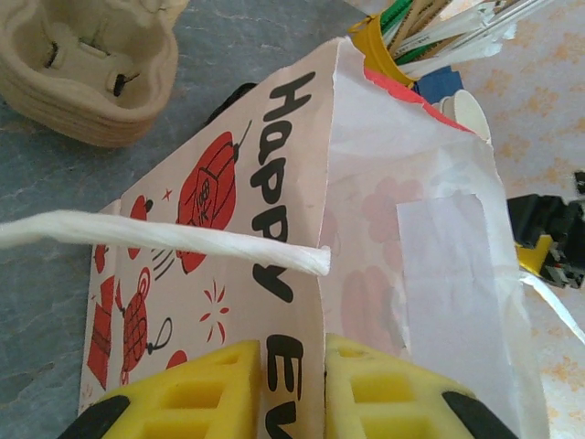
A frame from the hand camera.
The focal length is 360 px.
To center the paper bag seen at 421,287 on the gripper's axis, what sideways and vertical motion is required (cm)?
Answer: It's 6.5 centimetres to the right and 3.8 centimetres down.
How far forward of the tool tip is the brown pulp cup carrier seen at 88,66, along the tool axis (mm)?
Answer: About 225 millimetres.
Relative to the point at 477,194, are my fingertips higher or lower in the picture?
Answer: In the picture, the fingertips appear lower than the point at 477,194.
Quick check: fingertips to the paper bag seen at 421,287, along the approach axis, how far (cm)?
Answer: The paper bag seen at 421,287: 8.0 centimetres.
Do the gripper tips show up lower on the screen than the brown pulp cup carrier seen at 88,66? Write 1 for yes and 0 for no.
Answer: 1.
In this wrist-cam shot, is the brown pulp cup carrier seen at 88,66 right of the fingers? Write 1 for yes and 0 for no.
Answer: 0
